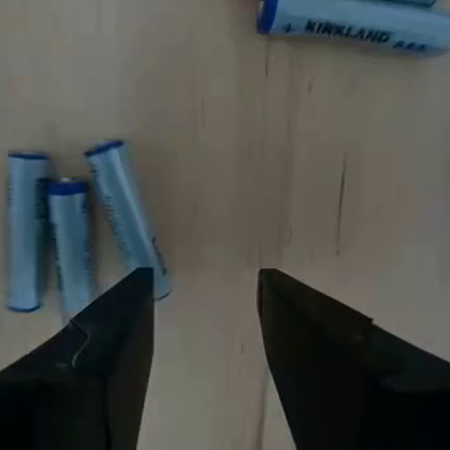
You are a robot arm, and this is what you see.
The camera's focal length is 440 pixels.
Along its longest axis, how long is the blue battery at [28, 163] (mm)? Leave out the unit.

43

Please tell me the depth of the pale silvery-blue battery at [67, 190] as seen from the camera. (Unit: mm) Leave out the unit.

109

